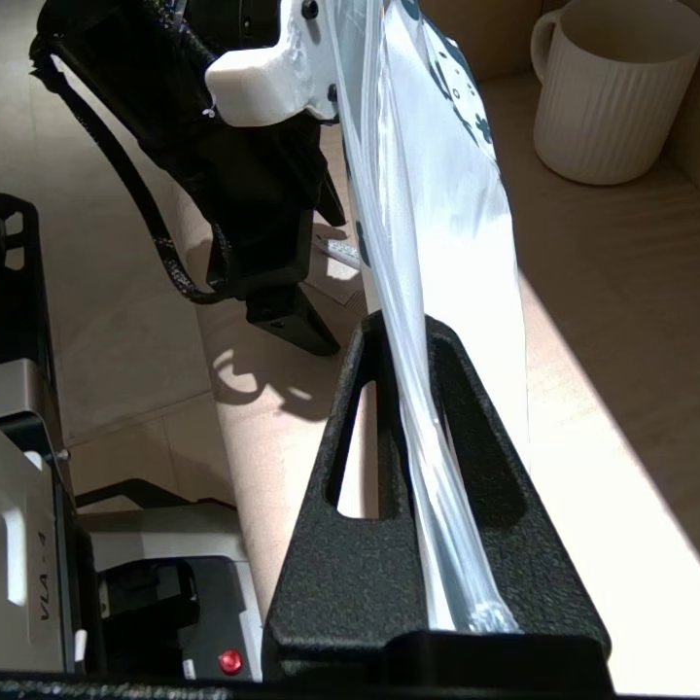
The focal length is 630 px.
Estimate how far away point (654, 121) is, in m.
0.400
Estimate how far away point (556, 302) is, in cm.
38.6
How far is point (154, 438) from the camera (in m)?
1.203
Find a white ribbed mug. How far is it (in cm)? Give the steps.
Position in the image: (604, 139)
Edge pixels: (542, 92), (684, 92)
Apparent size = 684 - 542 = 142 px
Real size ≈ 8.6 cm
Depth = focal length * real size / apparent size = 630 * 8.6 / 142 = 38.2 cm
